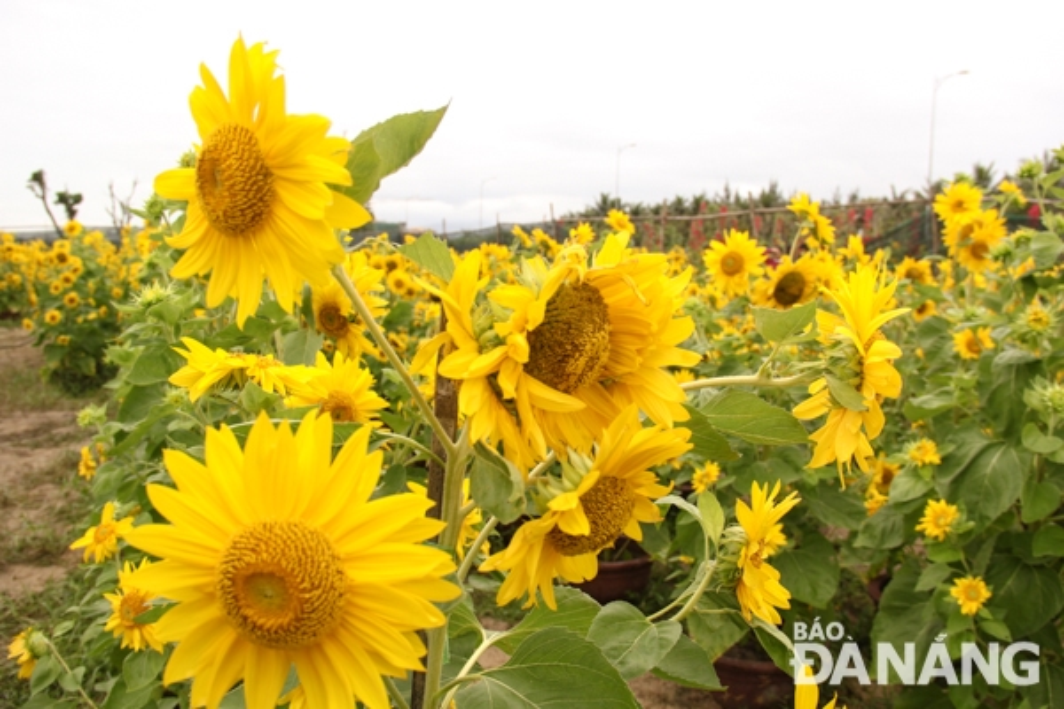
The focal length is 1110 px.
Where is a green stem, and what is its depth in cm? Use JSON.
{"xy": [392, 358], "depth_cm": 68.4}
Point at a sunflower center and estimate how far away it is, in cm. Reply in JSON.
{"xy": [281, 584], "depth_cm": 60.0}
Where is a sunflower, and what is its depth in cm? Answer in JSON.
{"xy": [258, 188], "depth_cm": 65.5}
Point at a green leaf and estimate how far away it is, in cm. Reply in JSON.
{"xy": [752, 419], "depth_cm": 77.0}
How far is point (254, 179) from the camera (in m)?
0.652
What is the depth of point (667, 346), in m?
0.699
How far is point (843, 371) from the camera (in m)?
0.796
